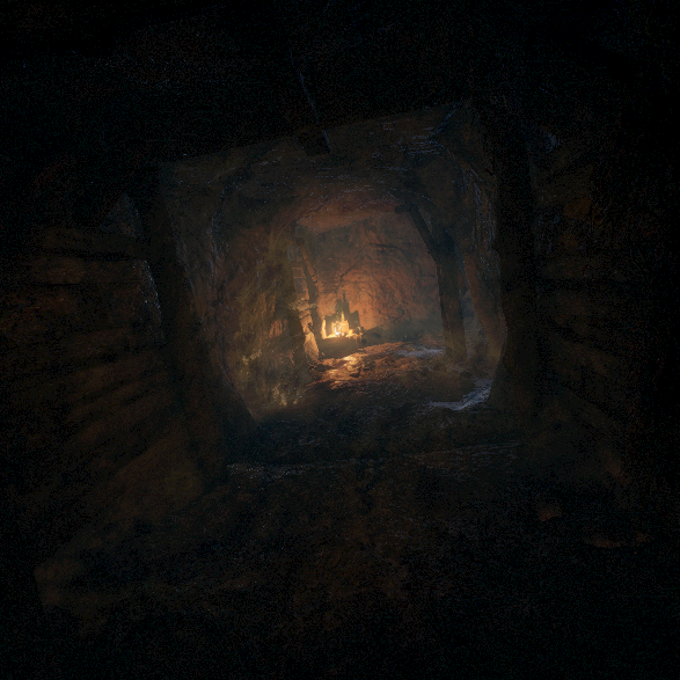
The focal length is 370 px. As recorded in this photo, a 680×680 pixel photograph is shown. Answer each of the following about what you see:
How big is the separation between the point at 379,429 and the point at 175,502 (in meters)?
3.13

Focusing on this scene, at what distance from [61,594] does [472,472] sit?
426 cm

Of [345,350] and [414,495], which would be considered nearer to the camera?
[414,495]

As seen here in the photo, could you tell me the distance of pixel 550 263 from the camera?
12.1 ft

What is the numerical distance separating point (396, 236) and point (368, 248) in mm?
1125

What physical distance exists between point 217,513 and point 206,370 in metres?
2.28

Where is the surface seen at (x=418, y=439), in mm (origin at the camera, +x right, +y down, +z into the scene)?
(1183, 1491, 5550)

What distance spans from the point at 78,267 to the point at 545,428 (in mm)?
4995

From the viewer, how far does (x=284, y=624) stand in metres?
2.86

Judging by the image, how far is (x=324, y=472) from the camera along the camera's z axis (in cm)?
503

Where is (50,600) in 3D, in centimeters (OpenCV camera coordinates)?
(-257, 232, 340)

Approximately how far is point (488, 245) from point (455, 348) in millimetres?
3579

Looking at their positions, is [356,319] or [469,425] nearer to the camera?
[469,425]

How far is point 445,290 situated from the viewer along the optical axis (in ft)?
30.4

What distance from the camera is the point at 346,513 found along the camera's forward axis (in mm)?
4078

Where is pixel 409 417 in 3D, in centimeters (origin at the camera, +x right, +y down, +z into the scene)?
(121, 134, 642)

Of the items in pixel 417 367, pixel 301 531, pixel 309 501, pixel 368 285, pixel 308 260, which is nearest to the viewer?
pixel 301 531

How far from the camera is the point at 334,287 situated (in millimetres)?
14762

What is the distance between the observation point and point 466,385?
7.43m

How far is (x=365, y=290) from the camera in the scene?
1434 centimetres

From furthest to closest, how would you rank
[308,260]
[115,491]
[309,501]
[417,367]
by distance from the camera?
1. [308,260]
2. [417,367]
3. [309,501]
4. [115,491]

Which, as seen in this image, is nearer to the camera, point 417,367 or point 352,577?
point 352,577

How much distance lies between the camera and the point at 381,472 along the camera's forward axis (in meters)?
4.78
